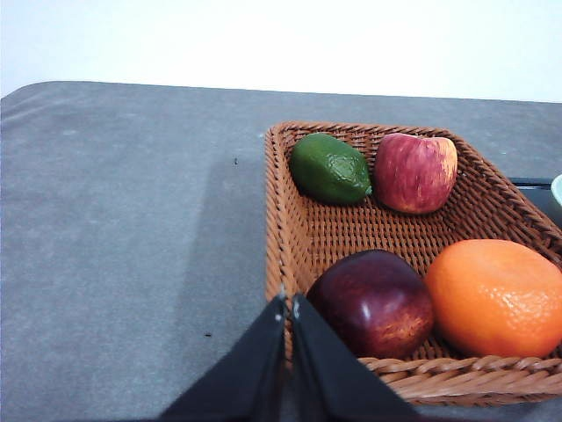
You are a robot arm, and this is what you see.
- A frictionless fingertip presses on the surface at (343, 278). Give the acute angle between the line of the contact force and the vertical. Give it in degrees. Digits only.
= 29
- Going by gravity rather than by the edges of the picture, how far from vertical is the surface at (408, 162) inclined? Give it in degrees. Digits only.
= 28
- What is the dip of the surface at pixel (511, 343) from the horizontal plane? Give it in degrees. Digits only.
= 75
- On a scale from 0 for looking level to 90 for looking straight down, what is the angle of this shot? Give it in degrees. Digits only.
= 33
